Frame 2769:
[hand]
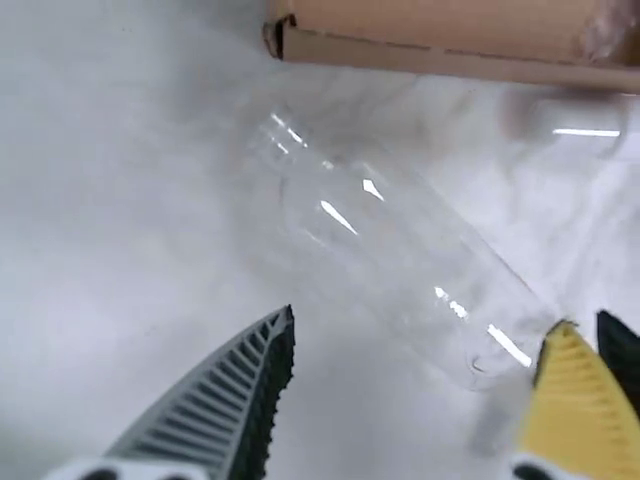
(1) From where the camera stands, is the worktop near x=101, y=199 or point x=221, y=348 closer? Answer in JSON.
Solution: {"estimate": "point x=221, y=348"}
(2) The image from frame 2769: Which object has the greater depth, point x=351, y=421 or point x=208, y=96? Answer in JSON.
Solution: {"estimate": "point x=351, y=421"}
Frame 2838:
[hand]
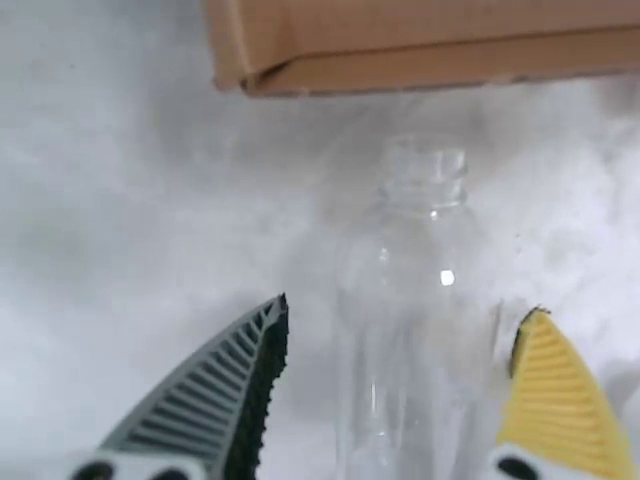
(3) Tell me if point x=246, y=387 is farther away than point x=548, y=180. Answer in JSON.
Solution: {"estimate": false}
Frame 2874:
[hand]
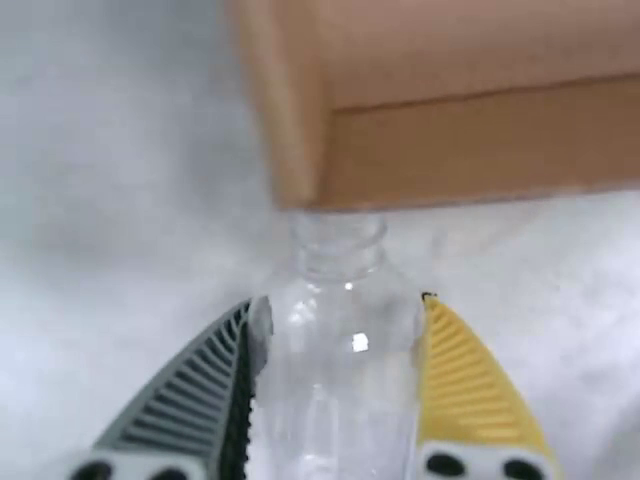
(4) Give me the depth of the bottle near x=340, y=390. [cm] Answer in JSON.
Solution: {"estimate_cm": 10.3}
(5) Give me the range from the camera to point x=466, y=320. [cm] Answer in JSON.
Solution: {"estimate_cm": 14.0}
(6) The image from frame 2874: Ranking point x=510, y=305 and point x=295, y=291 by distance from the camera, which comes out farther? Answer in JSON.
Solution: {"estimate": "point x=510, y=305"}
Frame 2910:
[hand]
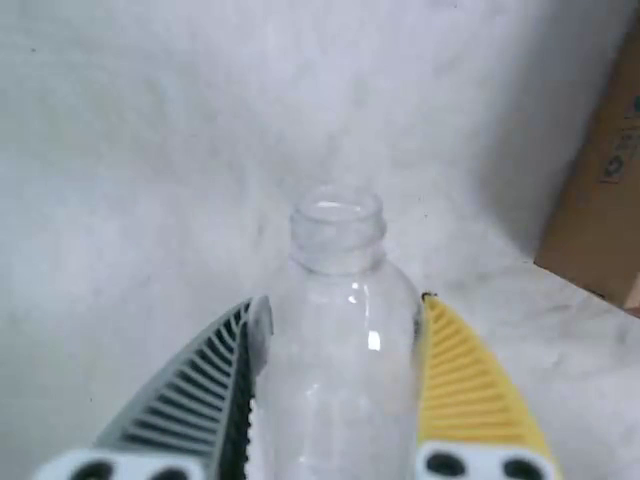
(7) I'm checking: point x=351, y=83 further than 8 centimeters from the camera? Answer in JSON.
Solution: {"estimate": true}
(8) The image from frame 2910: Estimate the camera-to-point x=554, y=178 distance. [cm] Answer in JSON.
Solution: {"estimate_cm": 18.1}
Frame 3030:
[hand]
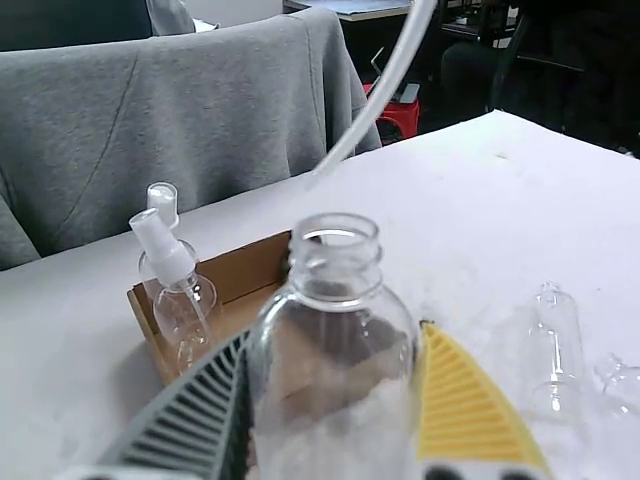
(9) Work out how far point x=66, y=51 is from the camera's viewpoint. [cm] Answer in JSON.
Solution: {"estimate_cm": 41.8}
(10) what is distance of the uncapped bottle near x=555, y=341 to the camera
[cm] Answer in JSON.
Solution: {"estimate_cm": 35.6}
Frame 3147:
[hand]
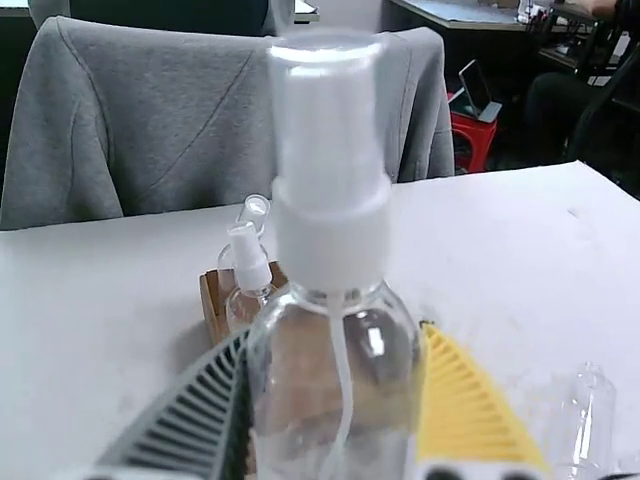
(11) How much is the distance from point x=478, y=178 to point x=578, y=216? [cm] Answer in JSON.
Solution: {"estimate_cm": 14.6}
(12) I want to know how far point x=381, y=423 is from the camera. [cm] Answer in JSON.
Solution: {"estimate_cm": 10.0}
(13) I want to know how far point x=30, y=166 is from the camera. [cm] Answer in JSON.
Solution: {"estimate_cm": 47.3}
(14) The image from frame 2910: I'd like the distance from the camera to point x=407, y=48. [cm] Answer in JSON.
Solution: {"estimate_cm": 17.0}
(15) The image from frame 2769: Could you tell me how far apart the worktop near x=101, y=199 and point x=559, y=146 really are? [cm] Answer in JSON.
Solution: {"estimate_cm": 16.4}
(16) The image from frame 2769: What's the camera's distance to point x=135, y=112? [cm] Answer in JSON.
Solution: {"estimate_cm": 14.8}
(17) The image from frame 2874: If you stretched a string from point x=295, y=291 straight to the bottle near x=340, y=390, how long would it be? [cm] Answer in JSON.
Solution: {"estimate_cm": 2.5}
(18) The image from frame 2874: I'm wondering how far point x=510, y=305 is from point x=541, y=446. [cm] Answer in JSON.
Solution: {"estimate_cm": 6.7}
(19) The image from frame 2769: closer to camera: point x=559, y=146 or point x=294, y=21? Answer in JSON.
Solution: {"estimate": "point x=294, y=21"}
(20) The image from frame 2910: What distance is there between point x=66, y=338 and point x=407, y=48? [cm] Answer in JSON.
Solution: {"estimate_cm": 17.2}
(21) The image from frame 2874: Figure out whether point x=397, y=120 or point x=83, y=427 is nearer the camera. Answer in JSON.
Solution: {"estimate": "point x=397, y=120"}
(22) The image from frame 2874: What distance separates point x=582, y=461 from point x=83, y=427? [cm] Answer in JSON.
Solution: {"estimate_cm": 18.1}
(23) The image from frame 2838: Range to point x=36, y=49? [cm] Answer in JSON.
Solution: {"estimate_cm": 11.3}
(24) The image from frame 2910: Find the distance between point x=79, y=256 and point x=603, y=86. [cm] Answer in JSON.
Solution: {"estimate_cm": 20.9}
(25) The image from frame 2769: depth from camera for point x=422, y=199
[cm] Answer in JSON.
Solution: {"estimate_cm": 16.5}
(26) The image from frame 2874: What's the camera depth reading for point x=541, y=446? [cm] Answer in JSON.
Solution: {"estimate_cm": 7.6}
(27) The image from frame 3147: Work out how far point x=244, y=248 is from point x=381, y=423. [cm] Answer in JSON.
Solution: {"estimate_cm": 19.7}
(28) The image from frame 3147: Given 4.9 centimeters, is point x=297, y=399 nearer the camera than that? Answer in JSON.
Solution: {"estimate": false}
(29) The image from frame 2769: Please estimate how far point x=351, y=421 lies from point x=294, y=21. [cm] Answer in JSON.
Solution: {"estimate_cm": 15.1}
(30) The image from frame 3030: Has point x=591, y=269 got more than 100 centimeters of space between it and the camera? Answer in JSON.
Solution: {"estimate": false}
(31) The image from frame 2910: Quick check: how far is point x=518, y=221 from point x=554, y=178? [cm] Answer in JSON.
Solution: {"estimate_cm": 2.2}
